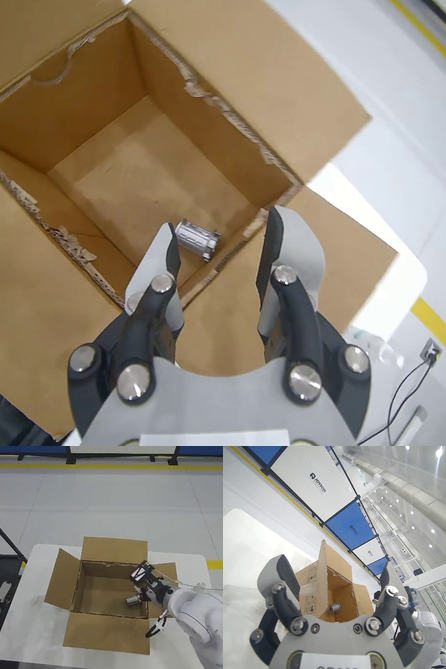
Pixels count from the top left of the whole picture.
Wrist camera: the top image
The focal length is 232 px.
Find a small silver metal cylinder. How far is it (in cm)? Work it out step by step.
Position in the image: (196, 238)
Edge pixels: (191, 251), (200, 227)
Apparent size = sqrt((200 - 191)^2 + (251 - 227)^2) = 26 px
Actual size ≈ 3.8 cm
Depth = focal length * actual size / apparent size = 232 * 3.8 / 26 = 33.9 cm
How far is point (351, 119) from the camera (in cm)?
27.6
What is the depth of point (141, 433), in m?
0.05
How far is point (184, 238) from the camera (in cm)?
34.5
